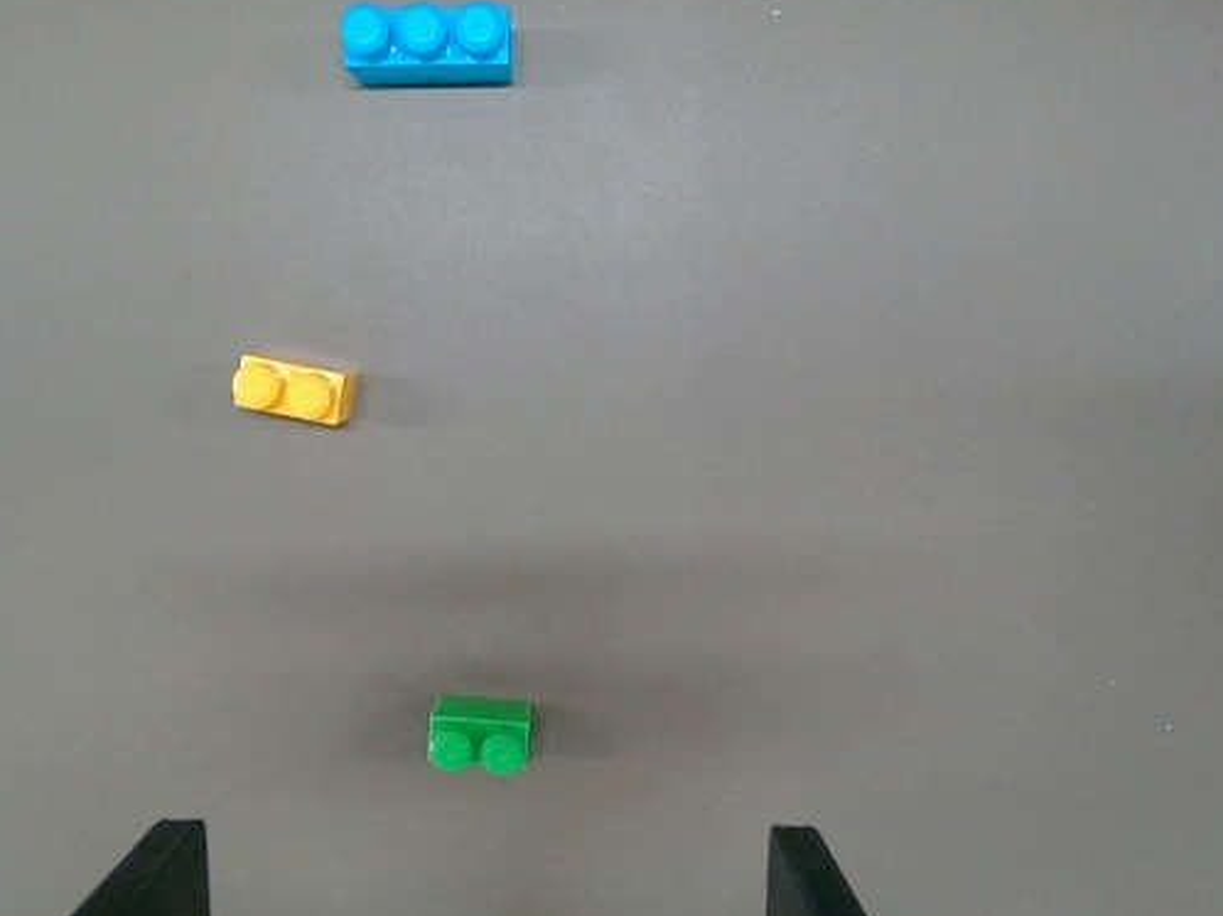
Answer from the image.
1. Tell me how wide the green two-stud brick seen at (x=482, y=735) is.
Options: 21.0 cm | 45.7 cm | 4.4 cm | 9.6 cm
4.4 cm
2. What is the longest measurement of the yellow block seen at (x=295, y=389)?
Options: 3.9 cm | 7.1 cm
7.1 cm
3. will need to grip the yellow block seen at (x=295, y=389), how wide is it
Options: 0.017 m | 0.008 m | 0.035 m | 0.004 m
0.035 m
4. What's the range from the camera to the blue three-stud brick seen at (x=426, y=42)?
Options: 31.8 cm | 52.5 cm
52.5 cm
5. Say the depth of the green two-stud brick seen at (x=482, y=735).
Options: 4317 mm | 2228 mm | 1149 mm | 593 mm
593 mm
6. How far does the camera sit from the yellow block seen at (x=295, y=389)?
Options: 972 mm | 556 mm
556 mm
